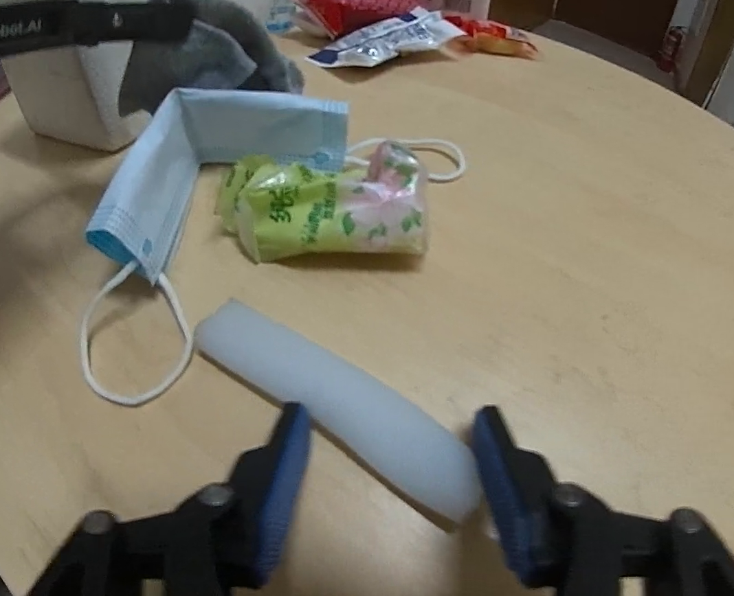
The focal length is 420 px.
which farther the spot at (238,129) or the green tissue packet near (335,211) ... The spot at (238,129).
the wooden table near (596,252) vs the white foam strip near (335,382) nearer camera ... The white foam strip.
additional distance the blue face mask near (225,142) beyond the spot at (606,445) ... 6.9 cm.
